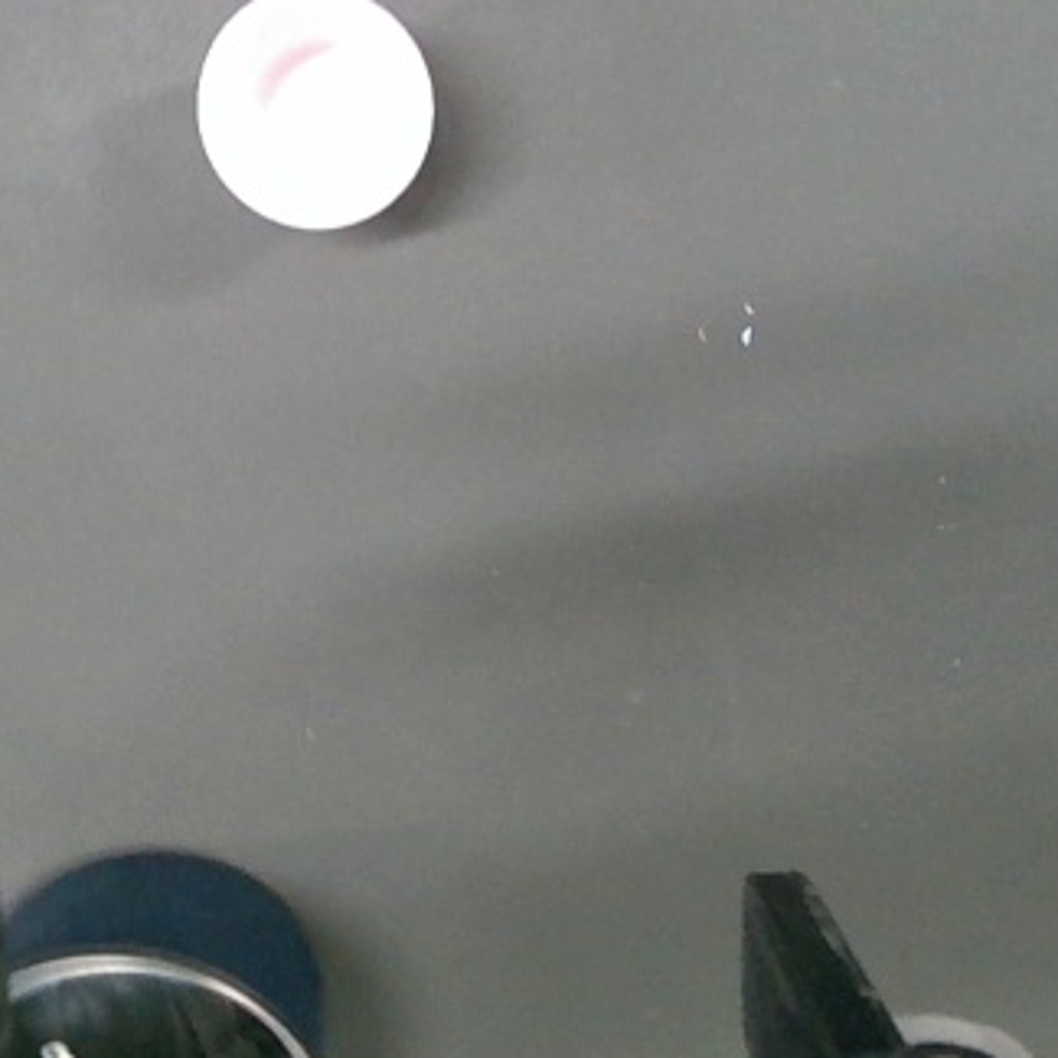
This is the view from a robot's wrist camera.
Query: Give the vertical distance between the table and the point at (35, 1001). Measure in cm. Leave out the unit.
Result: 8.2
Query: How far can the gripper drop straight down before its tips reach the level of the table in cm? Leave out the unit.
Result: 37.2
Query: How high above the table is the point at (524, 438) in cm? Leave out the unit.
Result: 0.0
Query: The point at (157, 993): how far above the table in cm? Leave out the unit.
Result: 7.6
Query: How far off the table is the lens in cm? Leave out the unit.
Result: 51.5
